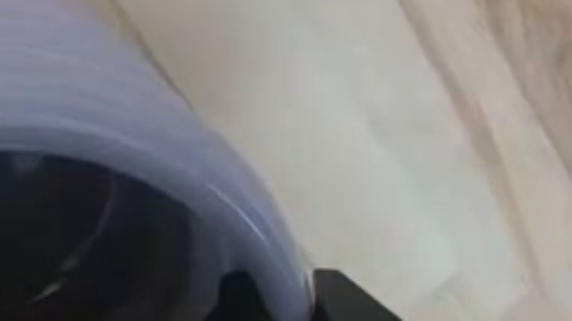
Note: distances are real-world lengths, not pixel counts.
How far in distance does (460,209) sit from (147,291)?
0.370 feet

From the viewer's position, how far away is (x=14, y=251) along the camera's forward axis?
0.143 m

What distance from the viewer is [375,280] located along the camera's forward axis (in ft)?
0.710

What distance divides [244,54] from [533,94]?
0.085 meters

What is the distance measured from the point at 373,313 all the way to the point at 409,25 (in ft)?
0.393

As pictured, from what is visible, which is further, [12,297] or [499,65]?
[499,65]

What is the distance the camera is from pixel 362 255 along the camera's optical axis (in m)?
0.212

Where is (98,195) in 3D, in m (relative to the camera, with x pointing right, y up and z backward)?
(-0.039, -0.007, -0.146)

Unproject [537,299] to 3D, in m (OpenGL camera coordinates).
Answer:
(0.079, -0.044, -0.236)

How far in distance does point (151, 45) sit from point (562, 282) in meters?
0.150

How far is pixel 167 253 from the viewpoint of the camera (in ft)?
0.442

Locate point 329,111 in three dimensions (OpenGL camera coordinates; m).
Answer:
(0.011, 0.013, -0.195)

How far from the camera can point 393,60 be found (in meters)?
0.196

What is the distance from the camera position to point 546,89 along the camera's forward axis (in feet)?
0.700

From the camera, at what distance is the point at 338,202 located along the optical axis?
20.5cm

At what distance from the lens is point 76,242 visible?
146 millimetres

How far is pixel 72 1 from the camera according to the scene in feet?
0.548

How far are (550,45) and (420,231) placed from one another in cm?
6.3
